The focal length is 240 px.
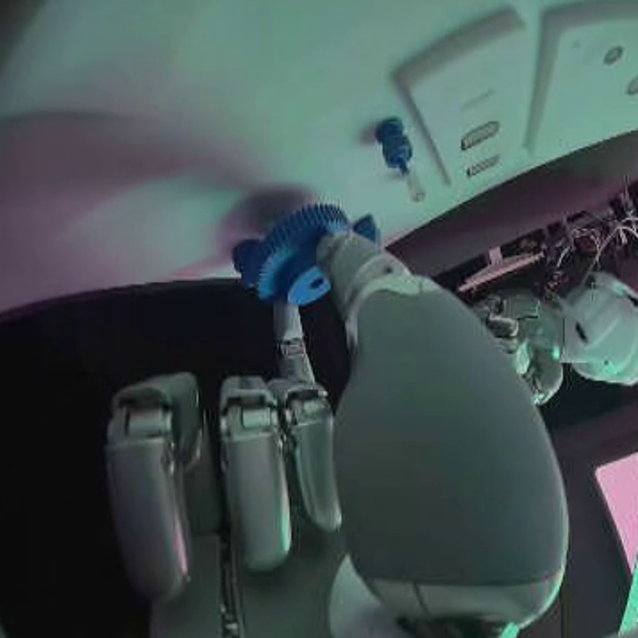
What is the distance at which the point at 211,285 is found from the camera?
19.2 centimetres

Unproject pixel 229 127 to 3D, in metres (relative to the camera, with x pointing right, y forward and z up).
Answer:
(-0.034, 0.076, 0.056)

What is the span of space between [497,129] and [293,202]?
4.81 inches

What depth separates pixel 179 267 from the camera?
14.6cm

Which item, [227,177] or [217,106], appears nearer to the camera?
[217,106]

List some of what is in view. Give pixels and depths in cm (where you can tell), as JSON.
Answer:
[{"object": "small blue peg", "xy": [395, 143], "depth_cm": 9.7}, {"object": "board", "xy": [163, 70]}]

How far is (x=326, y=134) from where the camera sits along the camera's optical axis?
0.096 meters

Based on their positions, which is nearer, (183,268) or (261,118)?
(261,118)

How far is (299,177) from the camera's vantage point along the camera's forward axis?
4.63 inches

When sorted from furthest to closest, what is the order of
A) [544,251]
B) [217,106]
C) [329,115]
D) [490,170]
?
[544,251], [490,170], [329,115], [217,106]

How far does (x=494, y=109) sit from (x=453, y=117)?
0.025 m

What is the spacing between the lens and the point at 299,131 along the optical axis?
0.090m

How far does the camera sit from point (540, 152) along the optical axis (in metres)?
0.120

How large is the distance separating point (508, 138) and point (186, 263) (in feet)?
0.695

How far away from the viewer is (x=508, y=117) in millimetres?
86

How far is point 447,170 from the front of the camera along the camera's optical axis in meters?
0.131

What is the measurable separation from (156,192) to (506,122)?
17.2cm

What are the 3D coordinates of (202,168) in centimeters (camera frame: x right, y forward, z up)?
(-4.8, 8.7, 5.0)
